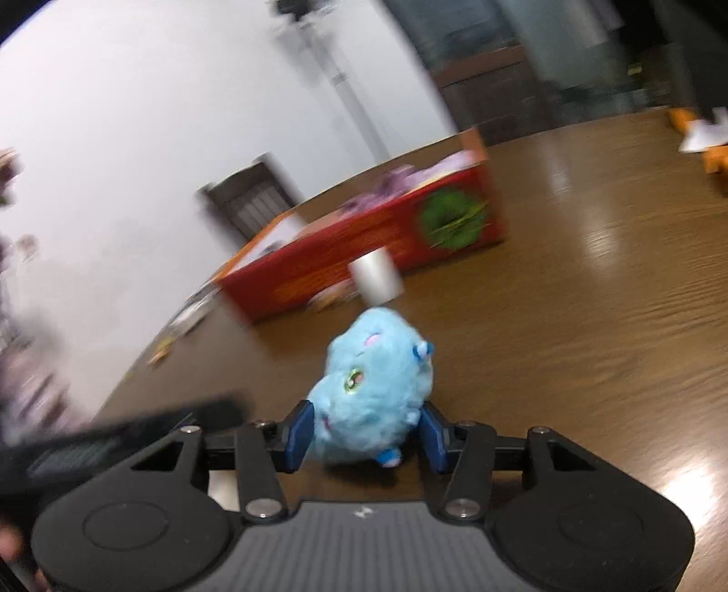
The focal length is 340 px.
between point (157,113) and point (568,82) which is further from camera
That would be point (568,82).
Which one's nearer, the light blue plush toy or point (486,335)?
The light blue plush toy is closer.
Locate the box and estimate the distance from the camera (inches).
(334,254), 12 in
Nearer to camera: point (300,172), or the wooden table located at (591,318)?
the wooden table located at (591,318)
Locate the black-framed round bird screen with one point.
This photo doesn't show any black-framed round bird screen.
